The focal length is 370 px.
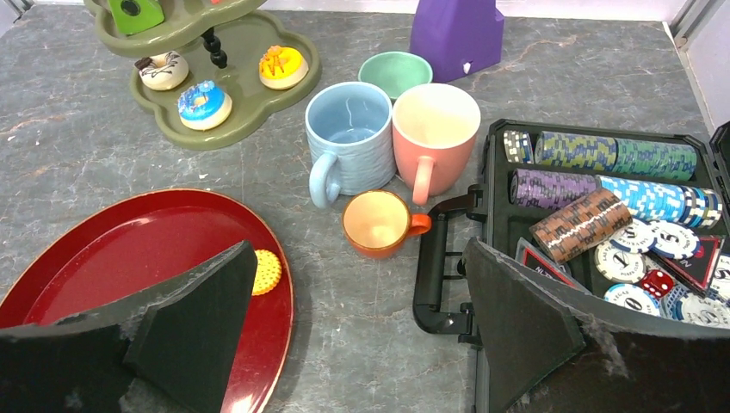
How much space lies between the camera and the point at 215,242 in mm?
411

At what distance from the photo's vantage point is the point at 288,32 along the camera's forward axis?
1.854 ft

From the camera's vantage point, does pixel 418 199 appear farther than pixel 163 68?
No

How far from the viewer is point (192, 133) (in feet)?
1.60

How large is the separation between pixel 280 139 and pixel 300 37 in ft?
0.60

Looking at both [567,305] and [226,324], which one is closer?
[567,305]

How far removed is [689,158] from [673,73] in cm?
22.4

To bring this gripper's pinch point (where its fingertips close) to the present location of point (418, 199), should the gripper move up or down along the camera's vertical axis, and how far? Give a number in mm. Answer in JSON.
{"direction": "up", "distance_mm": 25}

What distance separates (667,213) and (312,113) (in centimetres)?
34.6

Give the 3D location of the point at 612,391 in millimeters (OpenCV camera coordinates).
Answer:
(43, 31, 63)

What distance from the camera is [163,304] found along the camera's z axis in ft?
0.27

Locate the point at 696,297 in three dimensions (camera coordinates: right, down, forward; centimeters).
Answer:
(26.8, 7.2, 29.7)

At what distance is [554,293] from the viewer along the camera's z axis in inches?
3.54

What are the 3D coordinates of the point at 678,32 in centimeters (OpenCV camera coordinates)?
(47.2, -26.3, 55.3)

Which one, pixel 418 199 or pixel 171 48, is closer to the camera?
pixel 418 199

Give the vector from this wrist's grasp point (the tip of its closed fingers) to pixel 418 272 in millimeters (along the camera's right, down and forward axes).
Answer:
(55, 45, 210)

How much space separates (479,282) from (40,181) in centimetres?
58.4

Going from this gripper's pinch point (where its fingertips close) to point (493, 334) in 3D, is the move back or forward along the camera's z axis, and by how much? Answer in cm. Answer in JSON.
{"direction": "back", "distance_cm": 3.3}

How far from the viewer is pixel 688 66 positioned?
1.726 ft

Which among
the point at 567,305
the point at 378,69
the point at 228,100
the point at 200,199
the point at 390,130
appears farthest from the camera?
the point at 228,100

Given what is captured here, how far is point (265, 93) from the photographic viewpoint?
0.52 metres

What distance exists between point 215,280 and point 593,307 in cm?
9.7

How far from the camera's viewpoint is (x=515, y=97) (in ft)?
1.60

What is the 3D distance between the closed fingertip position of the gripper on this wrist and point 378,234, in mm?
196

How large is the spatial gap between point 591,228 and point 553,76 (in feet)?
0.95

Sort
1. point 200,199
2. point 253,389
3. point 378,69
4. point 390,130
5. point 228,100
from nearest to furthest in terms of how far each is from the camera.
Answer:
1. point 253,389
2. point 390,130
3. point 200,199
4. point 378,69
5. point 228,100

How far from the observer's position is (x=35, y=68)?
1.990 ft
